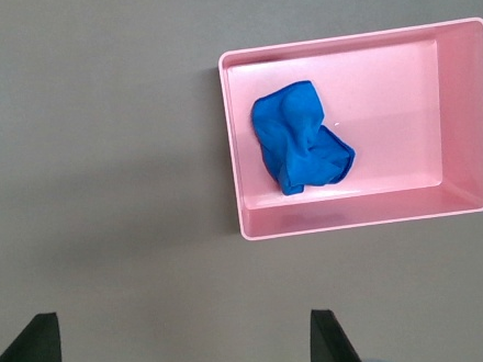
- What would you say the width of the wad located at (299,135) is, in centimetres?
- 9.5 centimetres
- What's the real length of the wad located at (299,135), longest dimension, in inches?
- 5.8 inches
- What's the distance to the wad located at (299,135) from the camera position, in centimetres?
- 55.8 centimetres
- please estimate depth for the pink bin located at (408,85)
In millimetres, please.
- 603 millimetres
